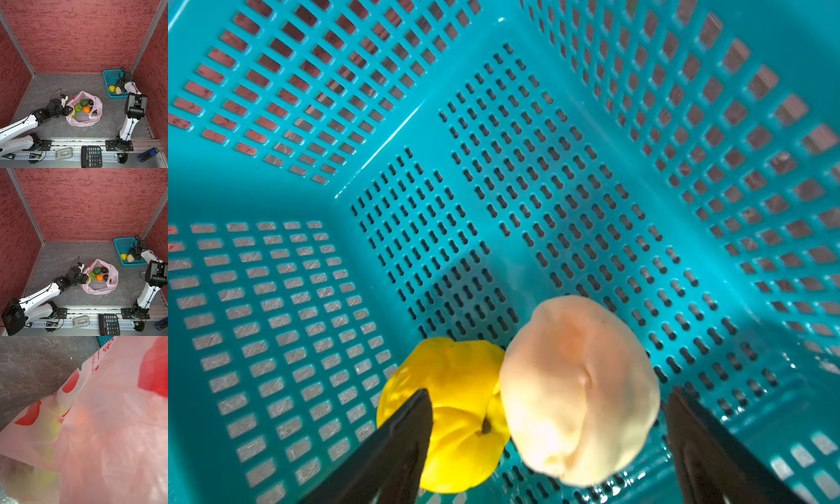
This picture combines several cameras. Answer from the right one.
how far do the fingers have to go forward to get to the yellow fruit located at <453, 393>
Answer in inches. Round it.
1 in
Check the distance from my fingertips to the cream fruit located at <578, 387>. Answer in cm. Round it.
2 cm
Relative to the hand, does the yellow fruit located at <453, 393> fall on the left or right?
left
